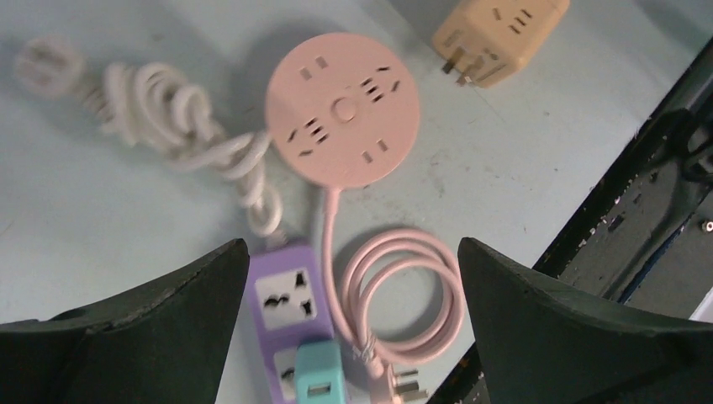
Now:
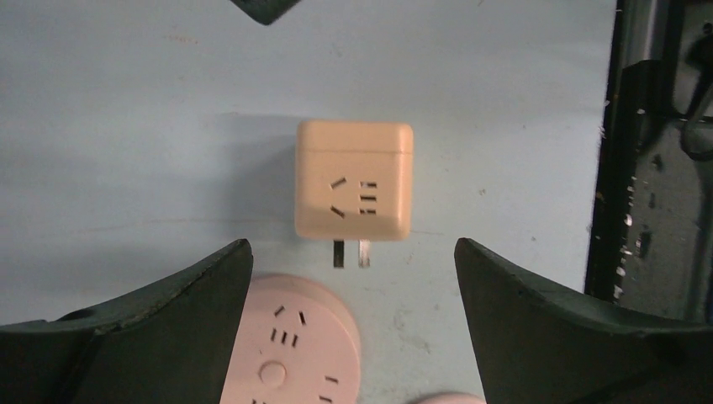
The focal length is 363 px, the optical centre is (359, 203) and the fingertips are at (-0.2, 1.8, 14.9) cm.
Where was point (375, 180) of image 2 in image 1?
[533, 14]
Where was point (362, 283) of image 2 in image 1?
[432, 112]
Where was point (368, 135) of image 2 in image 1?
out of view
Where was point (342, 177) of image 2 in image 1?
out of view
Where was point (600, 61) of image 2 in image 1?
[663, 89]
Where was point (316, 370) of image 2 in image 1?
[377, 130]
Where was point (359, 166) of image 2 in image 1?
out of view
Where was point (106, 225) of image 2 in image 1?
out of view
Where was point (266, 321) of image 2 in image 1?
[366, 70]
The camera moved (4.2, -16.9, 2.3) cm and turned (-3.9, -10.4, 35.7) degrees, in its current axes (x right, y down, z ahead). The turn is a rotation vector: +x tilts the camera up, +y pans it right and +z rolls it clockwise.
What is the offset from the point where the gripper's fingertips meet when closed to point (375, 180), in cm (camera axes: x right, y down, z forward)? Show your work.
In image 1: (533, 14)
Lens distortion: small
With the camera's turn undone = (533, 14) rotated by (3.9, 10.4, -35.7) degrees = (451, -131)
Shift in y = -131 - 180 = -311 px
Pixels from centre = -131 - 203 = -334 px
Depth = (focal length × move down - pixels from centre × move ahead) / shift = (363 × (-16.9) - (-334) × 2.3) / (-311) = (-6134.7 - (-768.2)) / (-311) = -5366.5 / (-311) = 17.3 cm
Right of the camera = (x - centre x) × depth / focal length = (375 - 359) × 17.3 / 363 = 0.8 cm
Down from the camera = (y - centre y) × depth / focal length = (180 - 203) × 17.3 / 363 = -1.1 cm
Offset = (right, down, depth) - fingertips = (0.8, -1.1, 17.3) - (-0.2, 1.8, 14.9) = (1.0, -2.9, 2.4) cm
Between the fingers? no
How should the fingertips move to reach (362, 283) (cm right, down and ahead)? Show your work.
In image 1: (432, 112)
Lens distortion: small
With the camera's turn undone = (432, 112) rotated by (3.9, 10.4, -35.7) degrees = (421, 35)
Shift in y = 35 - 283 = -248 px
Pixels from centre = 35 - 203 = -168 px
Depth = (focal length × move down - pixels from centre × move ahead) / shift = (363 × (-16.9) - (-168) × 2.3) / (-248) = (-6134.7 - (-386.4)) / (-248) = -5748.3 / (-248) = 23.2 cm
Right of the camera = (x - centre x) × depth / focal length = (362 - 359) × 23.2 / 363 = 0.2 cm
Down from the camera = (y - centre y) × depth / focal length = (283 - 203) × 23.2 / 363 = 5.1 cm
Offset = (right, down, depth) - fingertips = (0.2, 5.1, 23.2) - (-0.2, 1.8, 14.9) = (0.4, 3.3, 8.3) cm
Between the fingers? no
